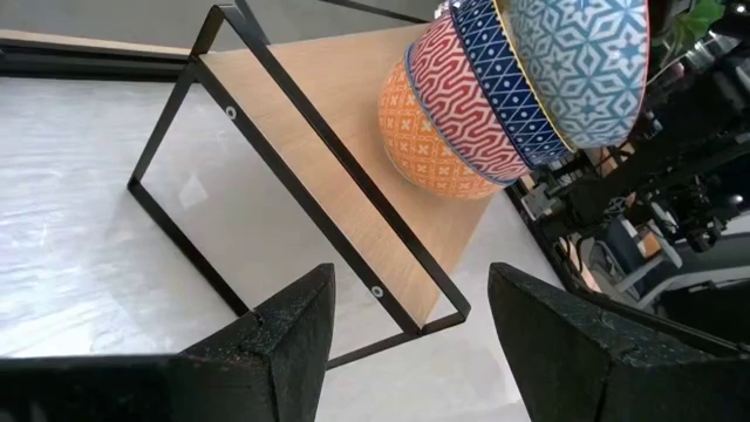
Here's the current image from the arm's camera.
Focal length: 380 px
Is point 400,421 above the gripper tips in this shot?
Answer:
nope
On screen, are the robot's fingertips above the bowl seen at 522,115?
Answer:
nope
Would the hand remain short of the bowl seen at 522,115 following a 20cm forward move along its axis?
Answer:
nope
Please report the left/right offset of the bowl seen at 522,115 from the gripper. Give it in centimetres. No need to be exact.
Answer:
right: 6
